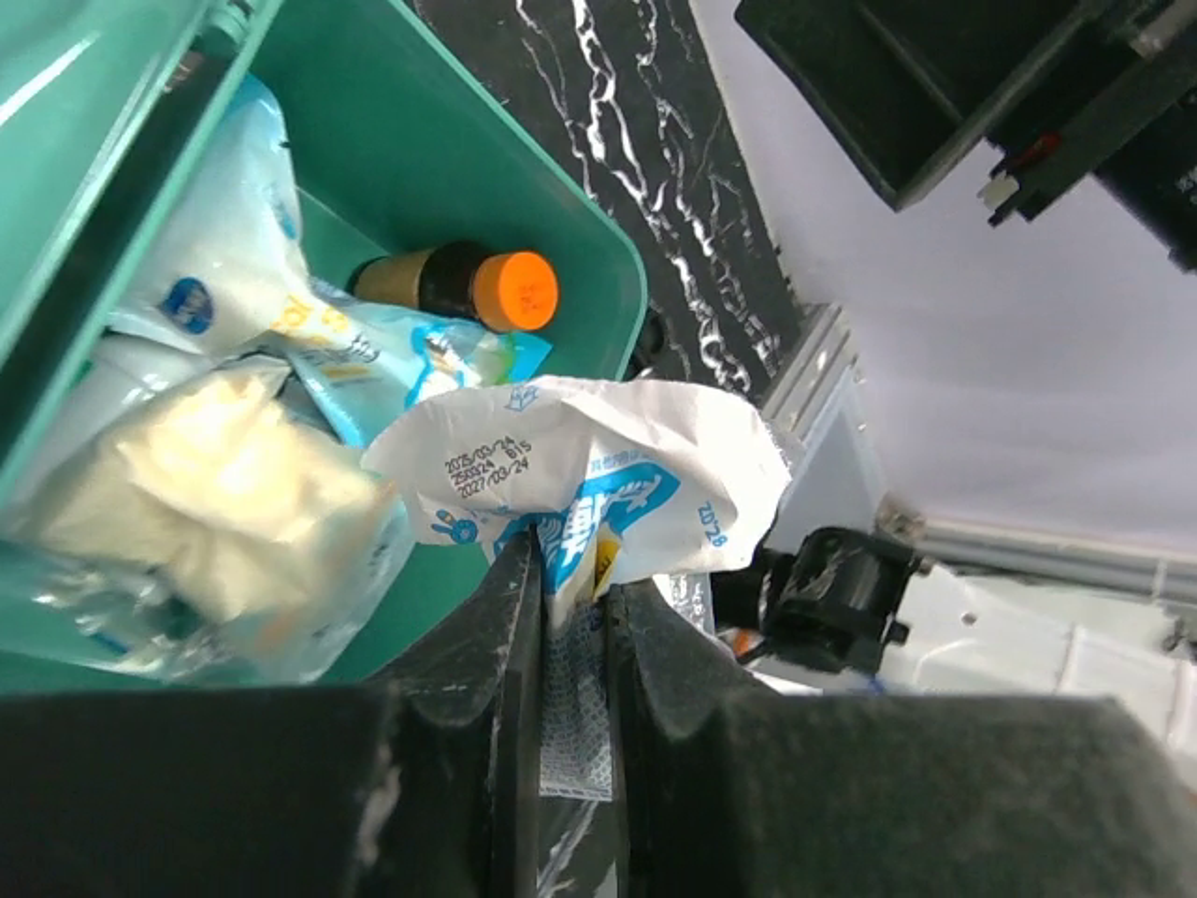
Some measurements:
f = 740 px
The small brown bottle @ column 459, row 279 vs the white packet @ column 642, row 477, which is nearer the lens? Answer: the white packet
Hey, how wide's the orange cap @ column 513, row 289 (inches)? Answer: around 1.3 in
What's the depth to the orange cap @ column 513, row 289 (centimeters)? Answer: around 26.5 cm
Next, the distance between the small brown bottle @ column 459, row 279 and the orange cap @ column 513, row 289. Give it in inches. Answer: around 0.9 in
